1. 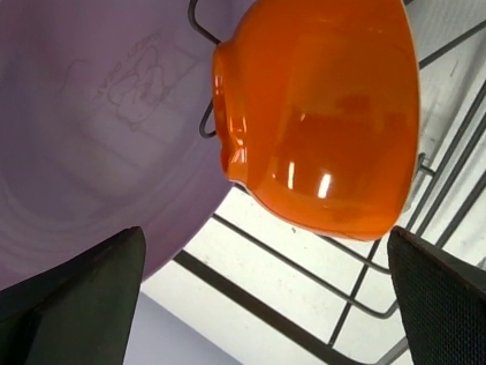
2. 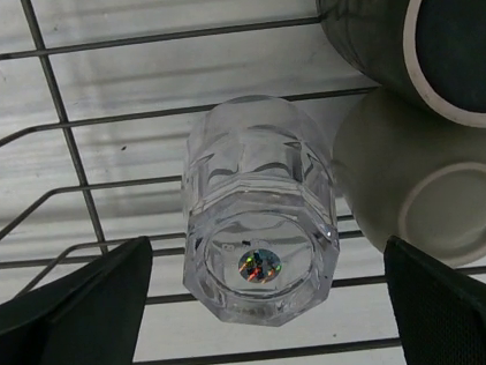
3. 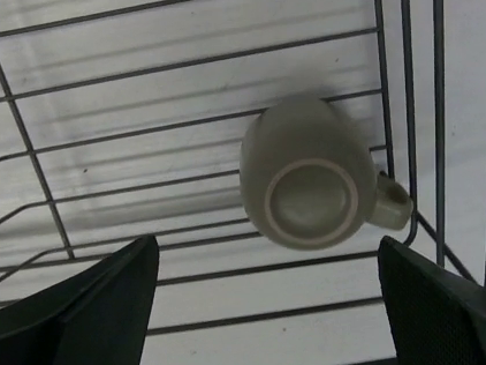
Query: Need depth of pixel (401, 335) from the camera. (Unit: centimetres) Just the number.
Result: 11.6
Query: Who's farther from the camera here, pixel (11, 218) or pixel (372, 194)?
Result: pixel (11, 218)
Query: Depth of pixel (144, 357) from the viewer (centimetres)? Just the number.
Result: 33.9
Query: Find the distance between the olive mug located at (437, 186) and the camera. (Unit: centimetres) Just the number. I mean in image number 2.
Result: 14.1
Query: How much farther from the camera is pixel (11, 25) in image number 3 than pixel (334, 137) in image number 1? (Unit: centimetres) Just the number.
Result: 9.4
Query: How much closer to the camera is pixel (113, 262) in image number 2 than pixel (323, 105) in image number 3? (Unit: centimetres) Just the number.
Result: 11.0
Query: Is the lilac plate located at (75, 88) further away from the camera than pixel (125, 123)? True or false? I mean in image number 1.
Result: False
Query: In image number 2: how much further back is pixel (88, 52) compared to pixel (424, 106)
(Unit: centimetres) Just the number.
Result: 9.4
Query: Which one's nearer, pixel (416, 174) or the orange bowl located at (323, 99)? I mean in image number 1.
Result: orange bowl located at (323, 99)
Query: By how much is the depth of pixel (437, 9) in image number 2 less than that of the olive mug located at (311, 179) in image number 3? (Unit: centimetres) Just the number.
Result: 9.2
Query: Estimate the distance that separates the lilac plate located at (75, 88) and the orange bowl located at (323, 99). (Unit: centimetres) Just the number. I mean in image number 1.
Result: 8.7
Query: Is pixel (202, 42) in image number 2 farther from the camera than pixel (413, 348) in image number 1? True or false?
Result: True
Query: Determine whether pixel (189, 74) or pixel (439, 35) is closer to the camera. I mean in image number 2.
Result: pixel (439, 35)
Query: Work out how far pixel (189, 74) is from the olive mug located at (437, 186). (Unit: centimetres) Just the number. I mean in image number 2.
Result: 11.8
